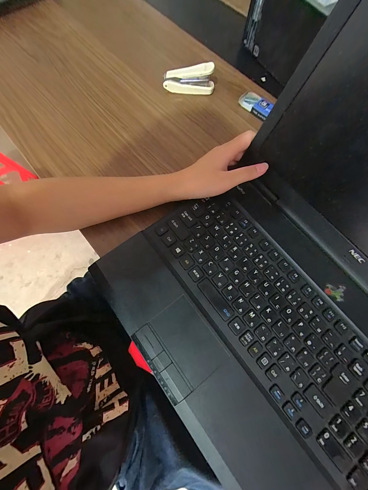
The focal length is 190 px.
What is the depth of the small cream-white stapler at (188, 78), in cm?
34.6
